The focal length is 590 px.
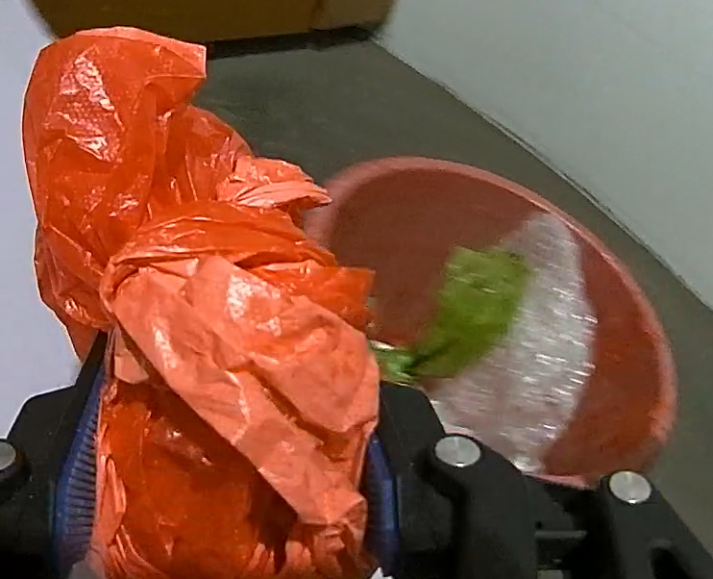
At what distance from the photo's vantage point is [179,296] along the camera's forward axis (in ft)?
0.277

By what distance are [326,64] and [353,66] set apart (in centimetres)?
10.1

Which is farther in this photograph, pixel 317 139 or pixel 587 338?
pixel 317 139

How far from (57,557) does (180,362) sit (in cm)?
3.3

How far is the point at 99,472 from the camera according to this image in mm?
83

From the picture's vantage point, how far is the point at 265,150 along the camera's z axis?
125.6cm

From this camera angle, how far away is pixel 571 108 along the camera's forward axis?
1584 millimetres

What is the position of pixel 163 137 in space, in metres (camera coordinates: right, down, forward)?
(-0.034, -0.027, 0.099)

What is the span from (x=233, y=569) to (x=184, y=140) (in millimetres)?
74

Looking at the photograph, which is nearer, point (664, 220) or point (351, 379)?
point (351, 379)

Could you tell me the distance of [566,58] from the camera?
5.017 feet

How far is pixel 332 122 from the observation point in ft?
4.729

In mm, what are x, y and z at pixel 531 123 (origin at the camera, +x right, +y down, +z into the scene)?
(544, -473, 1687)

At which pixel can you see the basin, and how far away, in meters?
(615, 299), 0.459 meters

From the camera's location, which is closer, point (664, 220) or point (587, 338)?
point (587, 338)

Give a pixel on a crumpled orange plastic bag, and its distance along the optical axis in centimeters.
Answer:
(211, 376), 8.1 centimeters

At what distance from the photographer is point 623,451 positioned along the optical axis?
1.277ft

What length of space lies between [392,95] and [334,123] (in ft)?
1.025

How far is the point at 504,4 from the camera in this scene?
1571 mm
